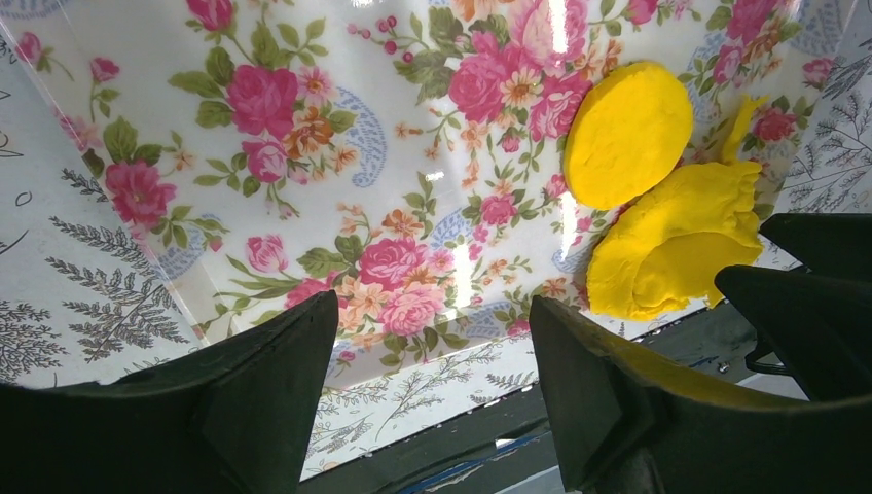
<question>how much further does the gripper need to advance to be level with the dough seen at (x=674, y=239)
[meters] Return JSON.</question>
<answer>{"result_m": 0.072}</answer>
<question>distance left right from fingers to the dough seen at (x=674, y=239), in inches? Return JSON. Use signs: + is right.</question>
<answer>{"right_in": 5.0}</answer>
